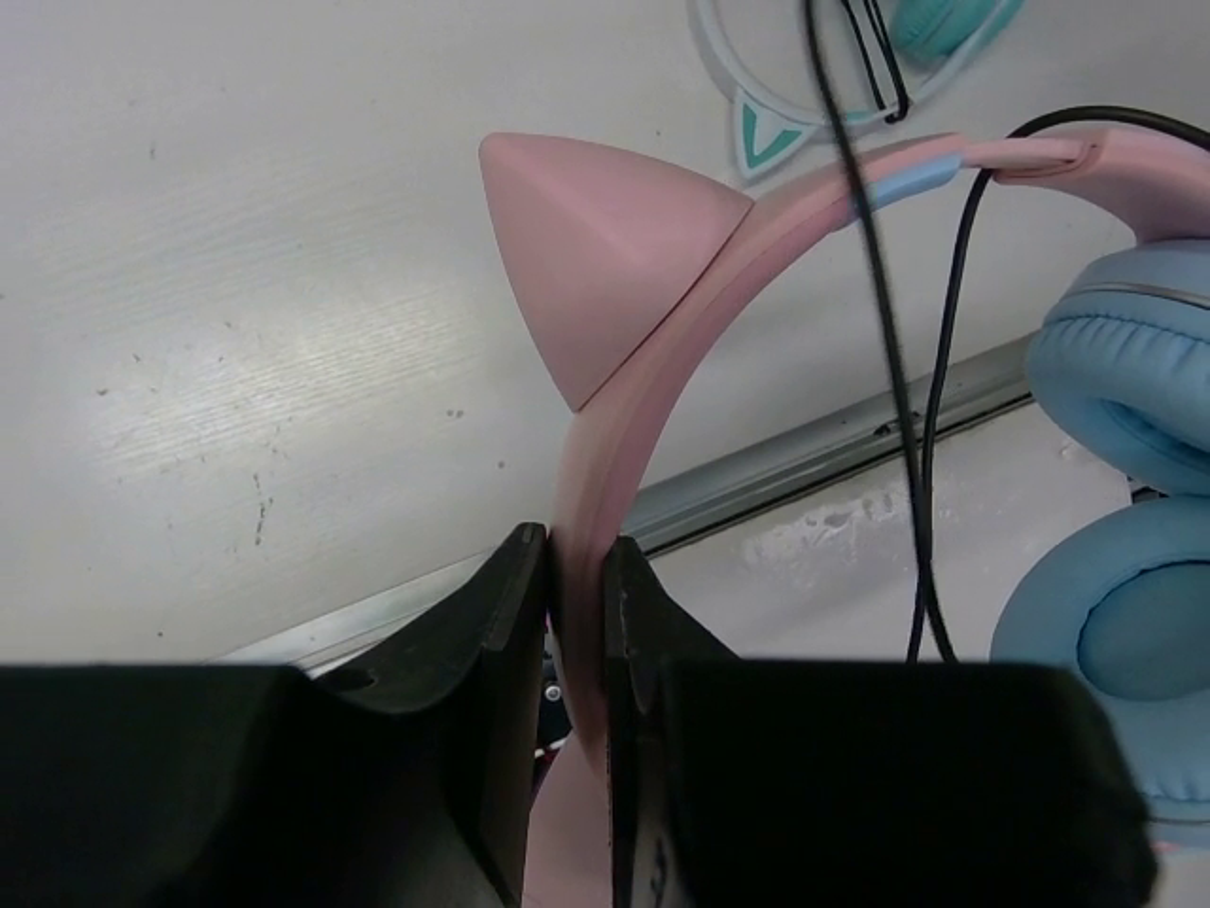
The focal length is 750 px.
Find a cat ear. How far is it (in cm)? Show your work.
Position in the image: (607, 231)
Edges: (483, 142), (669, 311)
Size in the image = √((669 - 483)² + (311 - 142)²) = 251 px
Actual size ≈ 4.3 cm
Distance from the camera = focal length · actual size / size in the image = 750 · 4.3 / 251 = 12.8 cm
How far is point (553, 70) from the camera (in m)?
0.427
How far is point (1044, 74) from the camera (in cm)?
48.5
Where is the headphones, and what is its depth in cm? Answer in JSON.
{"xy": [934, 33], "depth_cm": 41.8}
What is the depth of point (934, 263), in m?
0.484
